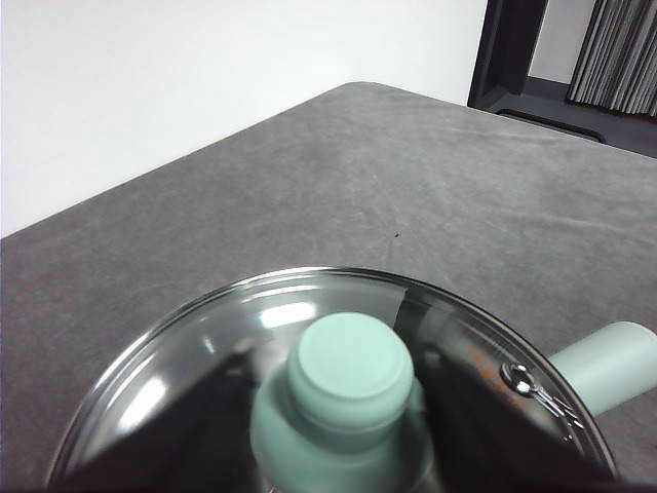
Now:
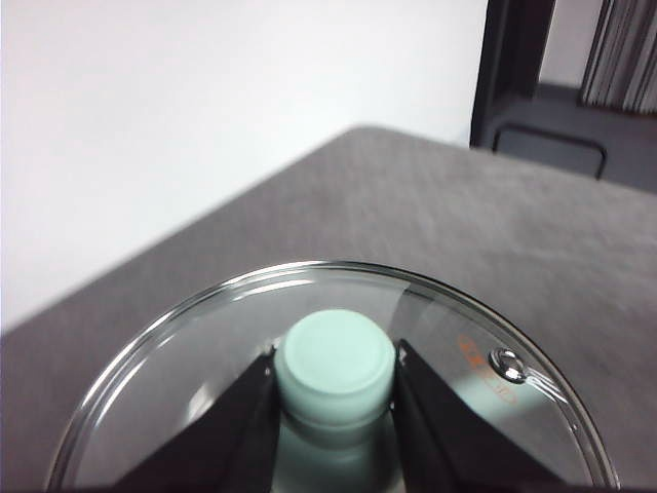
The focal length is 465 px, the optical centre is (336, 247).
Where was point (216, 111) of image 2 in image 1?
[190, 32]
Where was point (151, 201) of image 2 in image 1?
[103, 135]
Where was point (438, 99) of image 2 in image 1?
[438, 68]
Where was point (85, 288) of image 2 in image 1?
[12, 236]
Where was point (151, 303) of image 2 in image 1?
[95, 258]
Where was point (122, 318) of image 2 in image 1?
[55, 275]
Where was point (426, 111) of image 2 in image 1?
[425, 80]
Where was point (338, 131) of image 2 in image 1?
[332, 86]
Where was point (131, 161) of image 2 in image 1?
[78, 78]
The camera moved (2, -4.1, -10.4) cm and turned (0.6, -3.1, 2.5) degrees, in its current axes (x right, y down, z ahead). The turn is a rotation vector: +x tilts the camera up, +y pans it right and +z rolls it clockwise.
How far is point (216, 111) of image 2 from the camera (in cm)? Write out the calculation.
Same point in image 1: (190, 32)
Lens distortion: small
Corrected for the turn = (190, 32) rotated by (-0.6, 3.1, -2.5) degrees = (209, 47)
Parallax in y = 47 − 111 = -64 px
Pixels from centre = 47 − 247 = -200 px
Depth = (focal length × move down − pixels from centre × move ahead) / parallax = (465 × (-4.1) − (-200) × (-10.4)) / (-64) = (-1906.5 − 2080) / (-64) = -3986.5 / (-64) = 62.3 cm
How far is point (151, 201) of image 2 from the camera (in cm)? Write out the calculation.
Same point in image 1: (103, 135)
Lens distortion: small
Corrected for the turn = (103, 135) rotated by (-0.6, 3.1, -2.5) degrees = (130, 152)
Parallax in y = 152 − 201 = -49 px
Pixels from centre = 152 − 247 = -95 px
Depth = (focal length × move down − pixels from centre × move ahead) / parallax = (465 × (-4.1) − (-95) × (-10.4)) / (-49) = (-1906.5 − 988) / (-49) = -2894.5 / (-49) = 59.1 cm
